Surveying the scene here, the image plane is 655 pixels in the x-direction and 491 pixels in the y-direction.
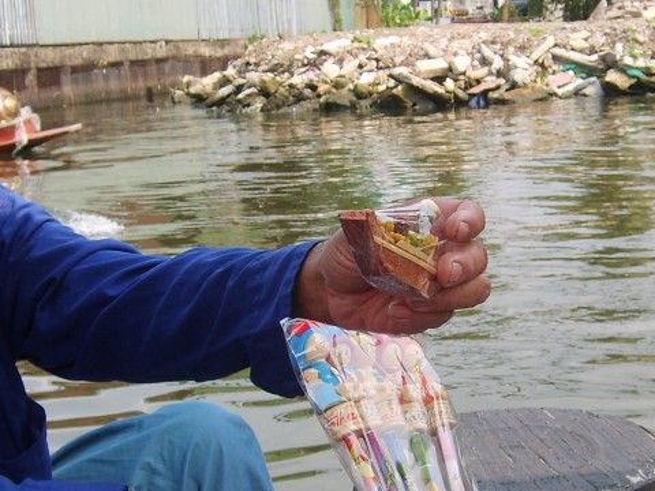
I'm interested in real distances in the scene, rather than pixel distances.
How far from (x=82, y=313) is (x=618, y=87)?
24.1 m

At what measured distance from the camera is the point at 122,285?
2.24 m

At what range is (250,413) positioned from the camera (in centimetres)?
568

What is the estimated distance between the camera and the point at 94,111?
23.7 meters

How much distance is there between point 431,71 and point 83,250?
22967 mm

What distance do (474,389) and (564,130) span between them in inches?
519

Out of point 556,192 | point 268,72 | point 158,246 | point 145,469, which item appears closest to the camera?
point 145,469

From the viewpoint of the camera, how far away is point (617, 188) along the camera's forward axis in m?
12.3

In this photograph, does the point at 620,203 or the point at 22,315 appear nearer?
the point at 22,315

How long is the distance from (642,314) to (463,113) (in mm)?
15698

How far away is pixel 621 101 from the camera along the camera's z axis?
23947 millimetres

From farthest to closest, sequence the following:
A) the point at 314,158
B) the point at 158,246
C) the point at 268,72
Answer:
the point at 268,72 → the point at 314,158 → the point at 158,246

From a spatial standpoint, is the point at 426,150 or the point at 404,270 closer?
the point at 404,270

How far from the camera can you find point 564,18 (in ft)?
165

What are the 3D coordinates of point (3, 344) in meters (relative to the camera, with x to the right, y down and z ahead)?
(-0.60, 0.18, 2.33)

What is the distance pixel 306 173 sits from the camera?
14359 millimetres

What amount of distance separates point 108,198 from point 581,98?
14.4 metres

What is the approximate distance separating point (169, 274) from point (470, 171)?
476 inches

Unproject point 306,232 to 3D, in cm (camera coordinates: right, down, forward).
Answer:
(-17, -11, 1014)

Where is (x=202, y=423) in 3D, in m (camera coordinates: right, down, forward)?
(-0.24, 0.34, 2.37)

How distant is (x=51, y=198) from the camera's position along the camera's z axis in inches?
499

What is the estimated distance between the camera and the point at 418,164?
48.9ft
